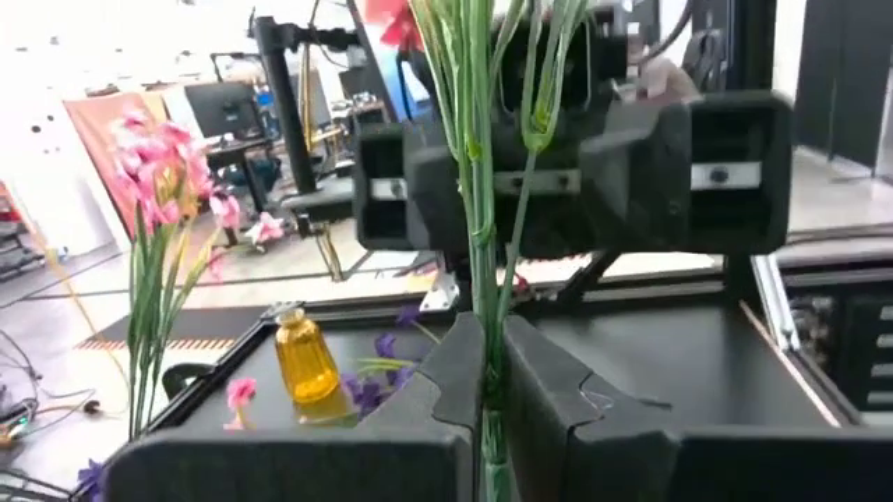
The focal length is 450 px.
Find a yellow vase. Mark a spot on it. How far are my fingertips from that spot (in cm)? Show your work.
Where the fingertips would meet: at (492, 334), depth ≈ 11.0 cm
Yellow vase: at (309, 367), depth ≈ 55.2 cm
Forward = object depth − fingertip depth = 55.2 − 11.0 = 44.2 cm
Right of the fingertips ≈ -18.3 cm
Down from the fingertips ≈ 11.8 cm
Total distance = √(forward² + right² + down²) = √(44.2² + (-18.3)² + 11.8²) = 49.3 cm
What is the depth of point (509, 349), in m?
0.087
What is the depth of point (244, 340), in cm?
71.5
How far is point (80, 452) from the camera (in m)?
1.913
